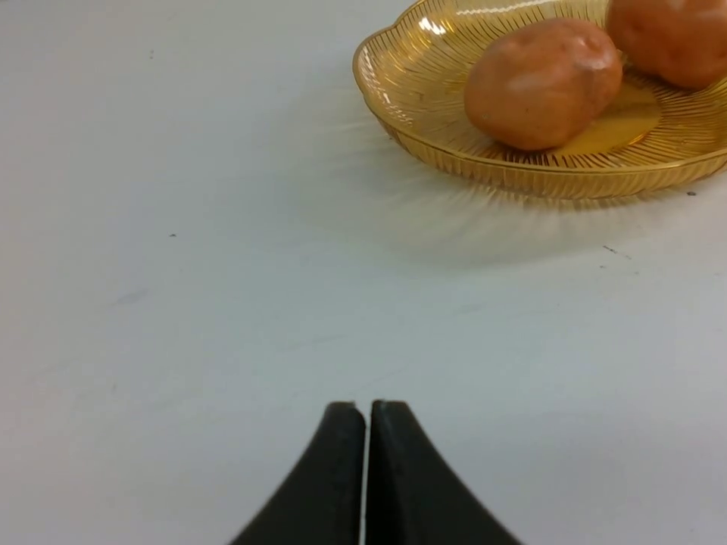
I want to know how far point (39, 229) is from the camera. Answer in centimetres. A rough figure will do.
Looks like 38 centimetres.

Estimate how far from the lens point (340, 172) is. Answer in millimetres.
396 millimetres, roughly.

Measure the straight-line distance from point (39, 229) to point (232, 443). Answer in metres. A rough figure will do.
The distance is about 0.20 metres.

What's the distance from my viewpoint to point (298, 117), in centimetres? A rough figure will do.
I'd say 45 centimetres.

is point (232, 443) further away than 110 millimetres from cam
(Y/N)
Y.

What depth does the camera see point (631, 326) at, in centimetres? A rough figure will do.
28 centimetres from the camera.

